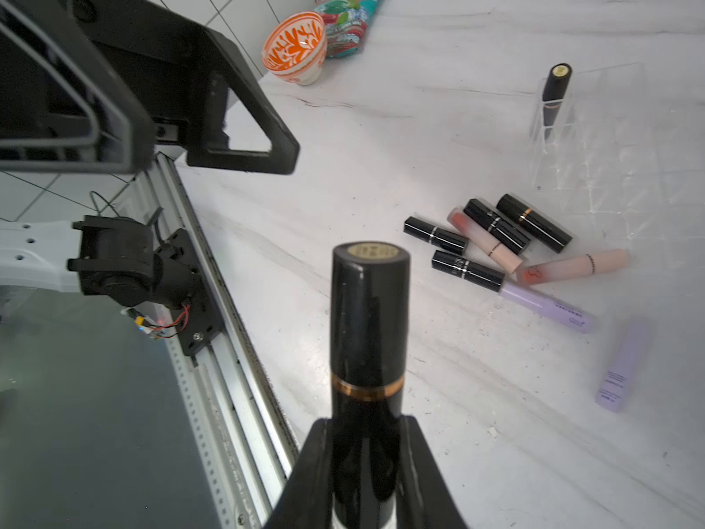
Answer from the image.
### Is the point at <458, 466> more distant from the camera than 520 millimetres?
No

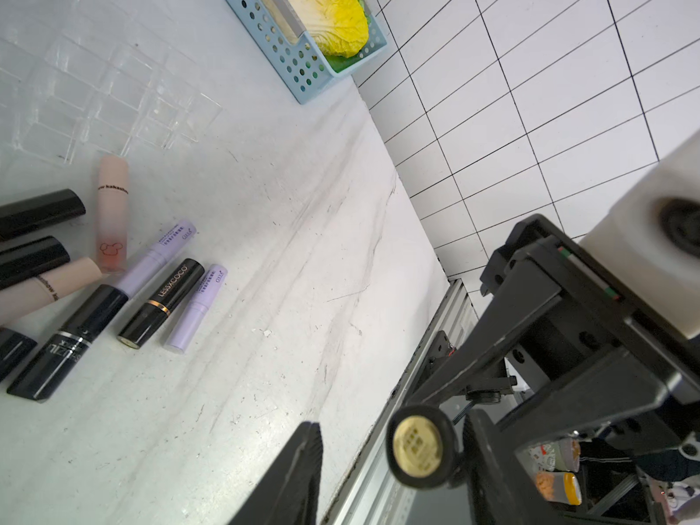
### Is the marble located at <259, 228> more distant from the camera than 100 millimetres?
Yes

